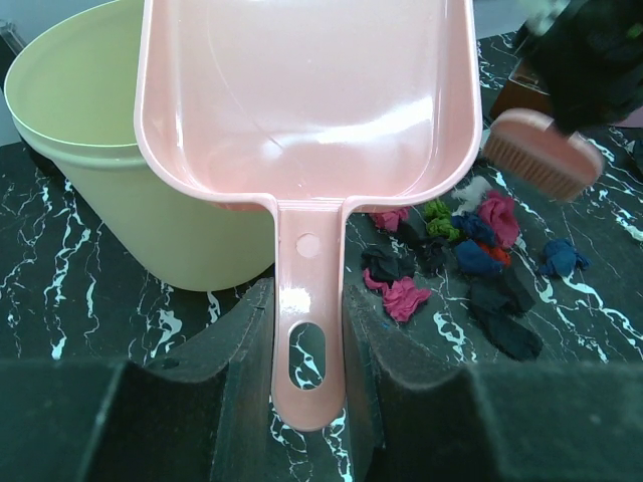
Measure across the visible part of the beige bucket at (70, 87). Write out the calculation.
Real size ≈ 29.5 cm
Edge pixels: (57, 26), (214, 289)
Size in pixels = sqrt((214 - 57)^2 + (289 - 26)^2) = 306 px
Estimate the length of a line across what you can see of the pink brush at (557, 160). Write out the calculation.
Real size ≈ 11.4 cm
Edge pixels: (493, 124), (594, 181)
Size in pixels = sqrt((594 - 493)^2 + (181 - 124)^2) = 116 px
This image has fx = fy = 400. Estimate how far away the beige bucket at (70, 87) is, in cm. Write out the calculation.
Distance from the camera = focal length * real size / size in pixels = 400 * 29.5 / 306 = 38.6 cm
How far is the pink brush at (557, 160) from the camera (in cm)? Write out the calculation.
Distance from the camera = focal length * real size / size in pixels = 400 * 11.4 / 116 = 39.3 cm
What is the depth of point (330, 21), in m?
0.180
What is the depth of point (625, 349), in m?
0.415
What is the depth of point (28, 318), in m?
0.464
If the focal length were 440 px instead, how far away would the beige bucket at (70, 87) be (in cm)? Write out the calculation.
Distance from the camera = focal length * real size / size in pixels = 440 * 29.5 / 306 = 42.4 cm
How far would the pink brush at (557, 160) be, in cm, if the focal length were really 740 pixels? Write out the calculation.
Distance from the camera = focal length * real size / size in pixels = 740 * 11.4 / 116 = 72.7 cm
